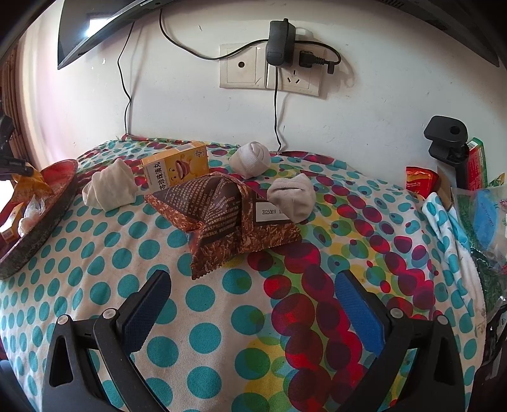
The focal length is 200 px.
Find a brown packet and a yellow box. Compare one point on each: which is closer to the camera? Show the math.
Brown packet: pixel (227, 221), depth ≈ 13.1 cm
Yellow box: pixel (176, 165), depth ≈ 22.5 cm
Compare the depths: 13.1 < 22.5
Answer: brown packet
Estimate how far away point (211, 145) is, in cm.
36.0
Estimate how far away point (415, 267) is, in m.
0.149
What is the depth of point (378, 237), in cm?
19.2
